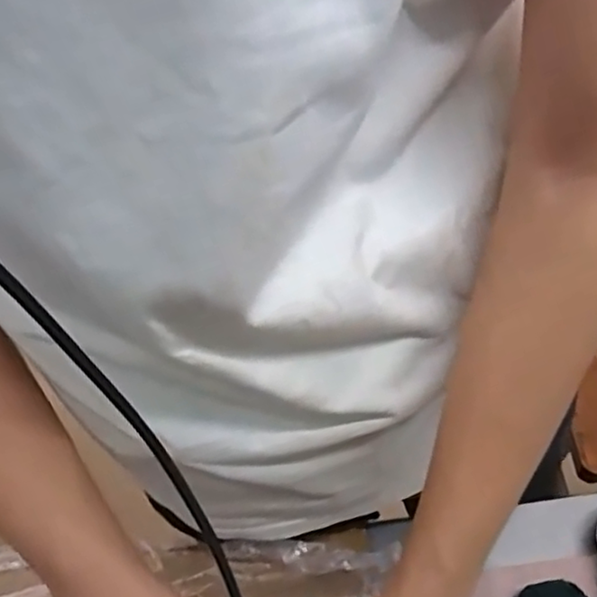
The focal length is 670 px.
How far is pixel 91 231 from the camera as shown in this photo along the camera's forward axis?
0.839ft

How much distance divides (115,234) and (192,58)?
0.224 ft

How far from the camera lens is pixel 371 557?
0.466 metres

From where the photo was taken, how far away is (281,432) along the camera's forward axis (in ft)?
1.228

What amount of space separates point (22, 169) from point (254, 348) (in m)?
0.110

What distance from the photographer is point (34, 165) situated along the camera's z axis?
240 millimetres

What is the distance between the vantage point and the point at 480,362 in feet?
1.068

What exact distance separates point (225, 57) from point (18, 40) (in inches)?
2.09

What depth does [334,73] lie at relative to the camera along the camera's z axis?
237 mm

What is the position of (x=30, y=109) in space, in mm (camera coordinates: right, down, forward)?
(-73, -50, 229)

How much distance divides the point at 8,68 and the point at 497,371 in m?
0.218

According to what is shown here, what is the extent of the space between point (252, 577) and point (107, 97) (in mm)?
391

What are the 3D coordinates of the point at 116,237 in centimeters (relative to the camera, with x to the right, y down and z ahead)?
(-5.9, -1.7, 25.6)

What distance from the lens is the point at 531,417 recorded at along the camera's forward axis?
1.015 ft

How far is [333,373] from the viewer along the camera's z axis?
347 millimetres

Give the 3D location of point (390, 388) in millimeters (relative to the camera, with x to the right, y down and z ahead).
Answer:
(50, 50, 363)

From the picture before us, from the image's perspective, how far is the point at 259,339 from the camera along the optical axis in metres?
0.303
